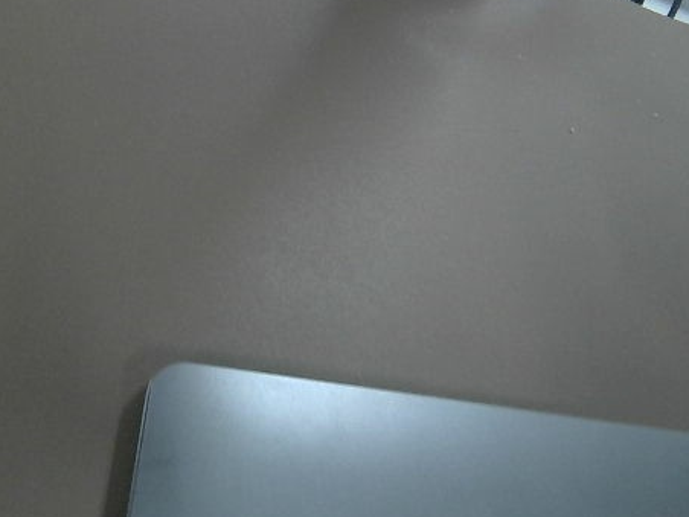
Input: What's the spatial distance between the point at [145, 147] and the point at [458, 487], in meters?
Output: Just about 0.178 m.
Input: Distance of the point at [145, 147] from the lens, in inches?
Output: Estimated at 11.0 in.
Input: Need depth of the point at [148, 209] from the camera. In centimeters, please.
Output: 26.9 cm or so.
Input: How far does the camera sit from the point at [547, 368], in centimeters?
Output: It's roughly 31.9 cm from the lens.
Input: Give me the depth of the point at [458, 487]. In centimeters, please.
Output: Estimated at 26.9 cm.
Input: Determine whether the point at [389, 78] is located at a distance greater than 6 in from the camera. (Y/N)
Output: Y
